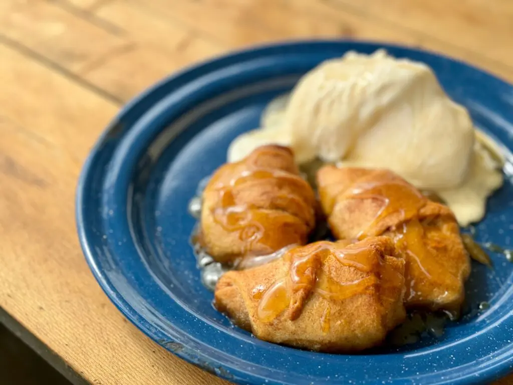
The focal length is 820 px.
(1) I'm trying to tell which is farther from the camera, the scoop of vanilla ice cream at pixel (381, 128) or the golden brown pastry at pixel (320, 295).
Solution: scoop of vanilla ice cream
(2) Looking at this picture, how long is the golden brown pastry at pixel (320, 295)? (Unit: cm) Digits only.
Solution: 7.7
